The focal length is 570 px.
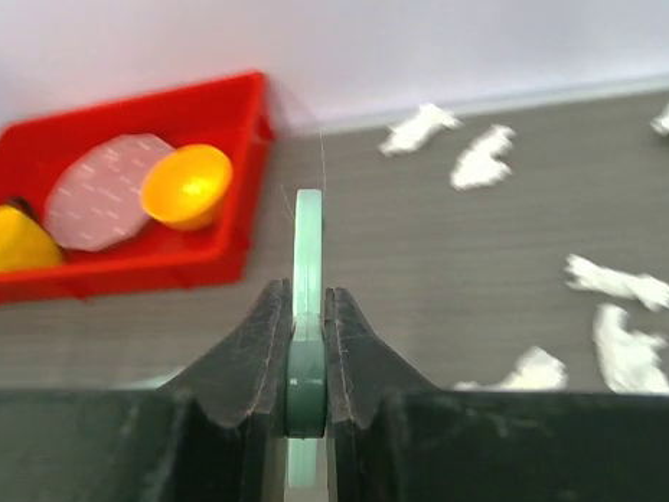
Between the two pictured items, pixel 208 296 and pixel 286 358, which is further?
pixel 208 296

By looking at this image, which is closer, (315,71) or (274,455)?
(274,455)

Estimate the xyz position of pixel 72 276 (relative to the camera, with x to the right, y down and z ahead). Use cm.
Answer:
(-28.5, 2.7, 60.5)

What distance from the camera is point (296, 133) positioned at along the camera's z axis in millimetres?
769

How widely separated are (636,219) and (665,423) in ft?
1.848

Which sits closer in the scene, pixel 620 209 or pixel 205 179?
pixel 620 209

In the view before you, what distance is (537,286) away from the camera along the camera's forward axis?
0.523 m

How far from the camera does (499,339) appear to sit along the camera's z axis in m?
0.505

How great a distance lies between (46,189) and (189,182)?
0.290 meters

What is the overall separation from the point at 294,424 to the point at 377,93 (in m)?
0.658

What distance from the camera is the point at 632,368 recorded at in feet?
1.462

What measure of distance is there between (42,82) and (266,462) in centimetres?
85.3

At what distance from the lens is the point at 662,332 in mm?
468

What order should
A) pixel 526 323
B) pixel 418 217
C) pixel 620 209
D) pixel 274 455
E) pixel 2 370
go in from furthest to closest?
pixel 2 370 → pixel 418 217 → pixel 620 209 → pixel 526 323 → pixel 274 455

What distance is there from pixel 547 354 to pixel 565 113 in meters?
0.292

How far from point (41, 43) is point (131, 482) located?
829 mm

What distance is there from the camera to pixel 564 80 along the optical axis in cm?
66.4

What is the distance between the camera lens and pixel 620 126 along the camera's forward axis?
1.959 feet

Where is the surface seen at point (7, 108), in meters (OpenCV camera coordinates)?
(-0.495, -0.215, 0.826)

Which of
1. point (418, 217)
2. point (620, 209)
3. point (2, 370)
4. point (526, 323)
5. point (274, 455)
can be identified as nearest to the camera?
point (274, 455)

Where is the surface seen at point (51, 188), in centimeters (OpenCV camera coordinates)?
(-42.3, -9.3, 82.3)

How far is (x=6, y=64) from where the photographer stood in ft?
2.466

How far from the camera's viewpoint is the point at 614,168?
0.570 meters
